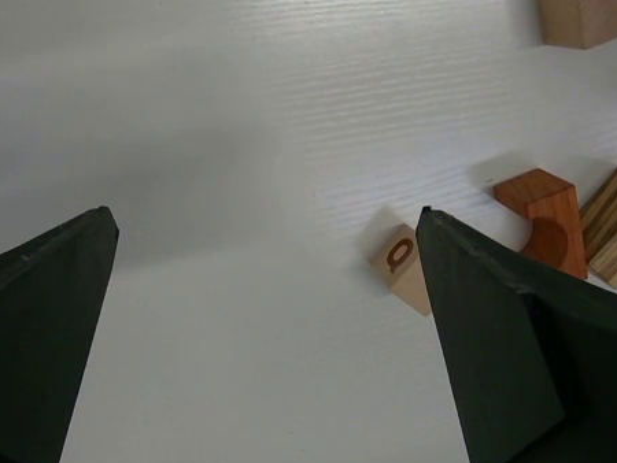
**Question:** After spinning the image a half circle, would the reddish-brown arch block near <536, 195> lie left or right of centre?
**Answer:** left

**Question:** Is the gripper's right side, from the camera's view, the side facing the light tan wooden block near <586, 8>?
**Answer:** yes

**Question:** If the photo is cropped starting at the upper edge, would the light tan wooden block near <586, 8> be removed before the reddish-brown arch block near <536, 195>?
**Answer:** yes

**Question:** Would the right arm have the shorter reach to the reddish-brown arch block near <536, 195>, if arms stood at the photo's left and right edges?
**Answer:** yes

